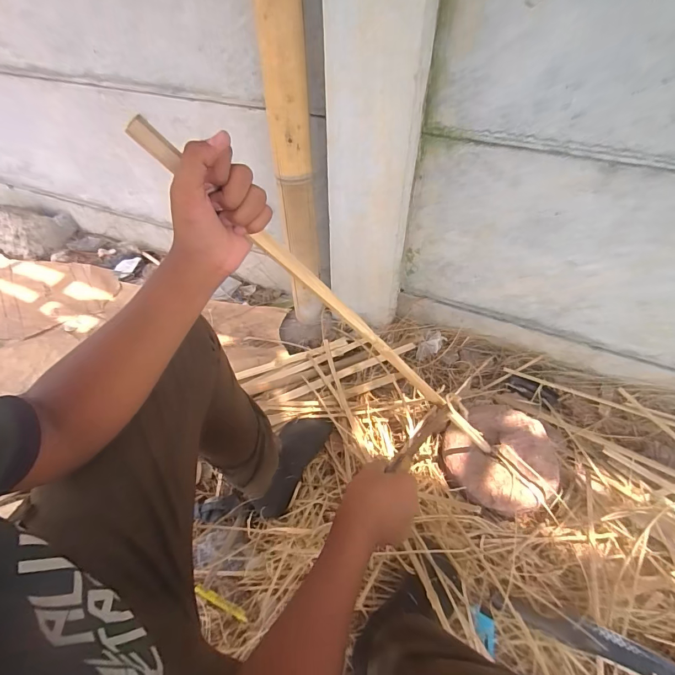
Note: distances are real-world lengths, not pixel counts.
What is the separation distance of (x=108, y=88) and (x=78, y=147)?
0.306 metres

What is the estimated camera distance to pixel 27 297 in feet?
4.087

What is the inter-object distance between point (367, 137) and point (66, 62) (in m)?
0.886

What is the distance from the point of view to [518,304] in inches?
36.09

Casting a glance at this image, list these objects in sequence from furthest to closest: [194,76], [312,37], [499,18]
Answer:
[194,76]
[312,37]
[499,18]

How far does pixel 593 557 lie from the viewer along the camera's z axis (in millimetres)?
682

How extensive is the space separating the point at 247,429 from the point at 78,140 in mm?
1144

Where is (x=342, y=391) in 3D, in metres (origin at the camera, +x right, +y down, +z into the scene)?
(0.012, 0.133, 0.939)

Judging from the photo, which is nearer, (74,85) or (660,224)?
(660,224)

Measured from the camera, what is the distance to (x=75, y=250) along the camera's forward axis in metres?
1.430

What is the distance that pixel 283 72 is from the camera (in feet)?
2.320

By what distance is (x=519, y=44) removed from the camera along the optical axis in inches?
23.43

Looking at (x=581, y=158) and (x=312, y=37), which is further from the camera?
(x=312, y=37)

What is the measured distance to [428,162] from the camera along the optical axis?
2.575ft

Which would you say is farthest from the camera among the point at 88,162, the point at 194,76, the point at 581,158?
the point at 88,162

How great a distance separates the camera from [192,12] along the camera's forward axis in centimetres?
78.7

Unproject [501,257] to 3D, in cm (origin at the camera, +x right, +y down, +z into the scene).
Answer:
(37.0, -18.0, 85.8)

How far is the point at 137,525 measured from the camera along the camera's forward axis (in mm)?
387

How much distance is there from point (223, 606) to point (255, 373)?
1.649ft

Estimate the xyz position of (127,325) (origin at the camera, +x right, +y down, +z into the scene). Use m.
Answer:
(-0.203, -0.011, 0.367)

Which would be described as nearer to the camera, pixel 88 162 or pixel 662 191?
pixel 662 191

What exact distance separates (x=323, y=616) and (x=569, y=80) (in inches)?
31.35

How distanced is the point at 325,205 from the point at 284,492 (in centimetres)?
69.5
